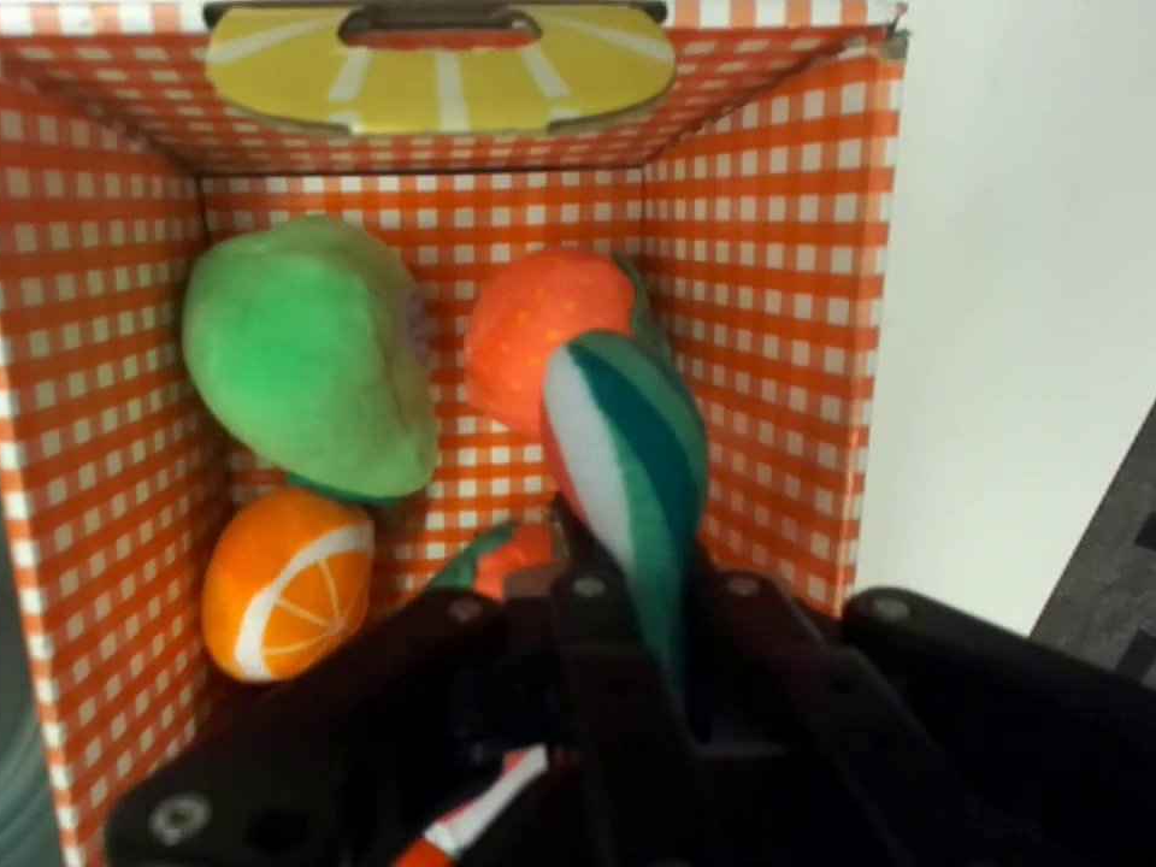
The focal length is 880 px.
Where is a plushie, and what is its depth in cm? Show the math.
Position in the image: (296, 332)
Edges: (196, 385), (416, 345)
Apparent span = √((416 − 196)² + (385 − 345)²) = 224 px
Physical span ≈ 5.7 cm
Depth = focal length × physical span / apparent span = 880 × 5.7 / 224 = 22.4 cm
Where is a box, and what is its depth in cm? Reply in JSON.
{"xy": [725, 182], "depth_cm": 22.0}
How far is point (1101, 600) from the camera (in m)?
1.17
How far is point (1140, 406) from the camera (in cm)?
29.6
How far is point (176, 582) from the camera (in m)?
0.24
